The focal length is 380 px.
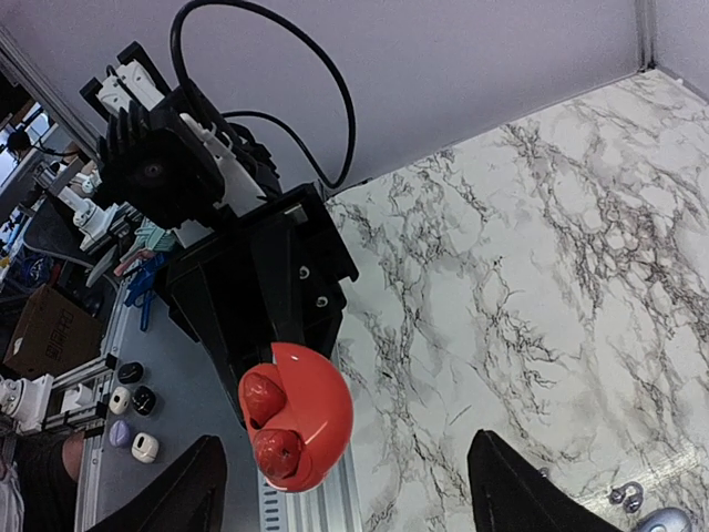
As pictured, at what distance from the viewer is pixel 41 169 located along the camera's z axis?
0.648 meters

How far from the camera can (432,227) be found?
0.513 meters

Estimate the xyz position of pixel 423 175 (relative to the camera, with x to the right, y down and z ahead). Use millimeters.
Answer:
(124, -138, 584)

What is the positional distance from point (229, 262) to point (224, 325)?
3.3cm

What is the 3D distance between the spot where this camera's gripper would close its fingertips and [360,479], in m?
0.311

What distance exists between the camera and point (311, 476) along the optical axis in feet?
0.360

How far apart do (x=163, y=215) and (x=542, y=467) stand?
0.354m

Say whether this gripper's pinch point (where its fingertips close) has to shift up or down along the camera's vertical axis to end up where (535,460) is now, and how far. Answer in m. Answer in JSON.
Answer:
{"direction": "down", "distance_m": 0.129}

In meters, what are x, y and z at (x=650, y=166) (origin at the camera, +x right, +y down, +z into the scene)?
(0.419, -0.132, 0.396)

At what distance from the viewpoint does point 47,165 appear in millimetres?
652

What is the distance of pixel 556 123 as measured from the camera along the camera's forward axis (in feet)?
1.707

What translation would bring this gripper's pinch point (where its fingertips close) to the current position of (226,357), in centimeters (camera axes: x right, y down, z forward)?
(-4.9, -1.4, 5.2)

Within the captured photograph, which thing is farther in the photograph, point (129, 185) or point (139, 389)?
point (139, 389)

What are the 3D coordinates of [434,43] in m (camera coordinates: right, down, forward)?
(0.142, -0.347, 0.525)

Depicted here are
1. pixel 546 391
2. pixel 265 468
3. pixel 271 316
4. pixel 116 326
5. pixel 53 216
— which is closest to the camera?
pixel 265 468

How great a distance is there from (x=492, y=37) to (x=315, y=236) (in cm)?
55.1

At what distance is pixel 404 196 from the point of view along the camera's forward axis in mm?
574

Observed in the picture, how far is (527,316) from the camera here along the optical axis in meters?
0.377

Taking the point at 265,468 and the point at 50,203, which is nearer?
the point at 265,468

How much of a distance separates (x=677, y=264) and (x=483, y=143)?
350 mm

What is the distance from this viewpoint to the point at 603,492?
0.240 m

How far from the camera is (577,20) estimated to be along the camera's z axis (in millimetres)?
494

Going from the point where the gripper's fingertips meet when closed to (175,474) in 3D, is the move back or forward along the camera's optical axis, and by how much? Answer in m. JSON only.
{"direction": "back", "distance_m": 0.024}

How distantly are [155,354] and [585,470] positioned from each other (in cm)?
67.2

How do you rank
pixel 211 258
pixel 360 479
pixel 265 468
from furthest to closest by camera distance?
pixel 360 479 → pixel 211 258 → pixel 265 468

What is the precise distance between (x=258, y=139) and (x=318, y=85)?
0.444ft

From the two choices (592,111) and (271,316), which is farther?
(592,111)
